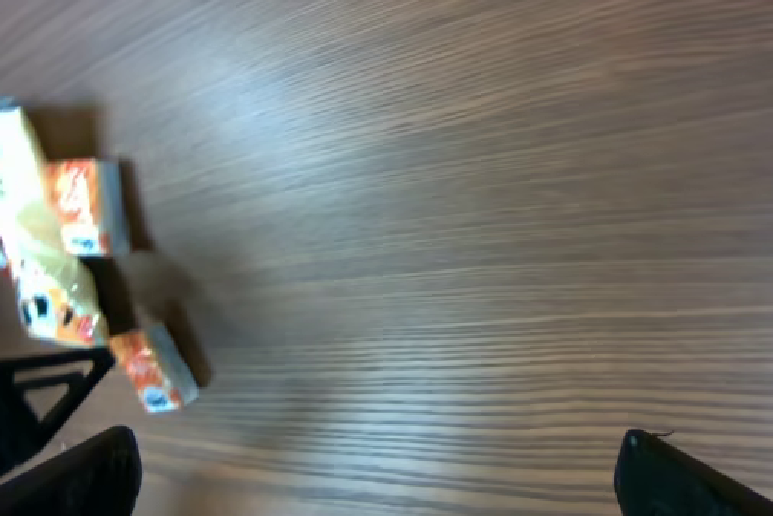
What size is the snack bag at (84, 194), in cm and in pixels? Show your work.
Actual size ≈ 7.3 cm
Edges: (79, 160), (94, 255)
Apparent size = sqrt((94 - 79)^2 + (255 - 160)^2) = 96 px
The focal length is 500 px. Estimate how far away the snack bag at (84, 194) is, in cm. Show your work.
Depth = focal length * actual size / apparent size = 500 * 7.3 / 96 = 38.0 cm
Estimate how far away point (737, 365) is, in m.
0.255
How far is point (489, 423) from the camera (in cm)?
32.5
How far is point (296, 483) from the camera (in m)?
0.417
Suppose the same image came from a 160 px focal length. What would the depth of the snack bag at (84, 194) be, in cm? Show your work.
Depth = focal length * actual size / apparent size = 160 * 7.3 / 96 = 12.2 cm
